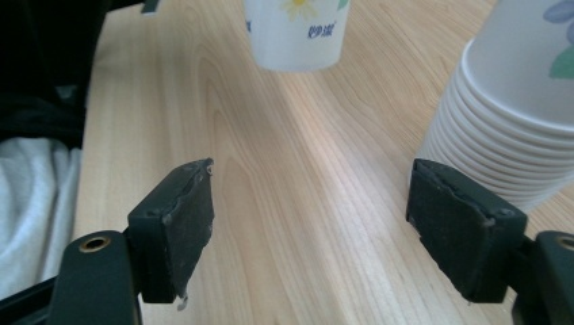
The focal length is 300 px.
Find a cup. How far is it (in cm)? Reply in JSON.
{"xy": [295, 27], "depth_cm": 14.6}
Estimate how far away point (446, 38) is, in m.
0.305
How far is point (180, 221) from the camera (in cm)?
7.5
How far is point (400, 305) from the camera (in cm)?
17.0
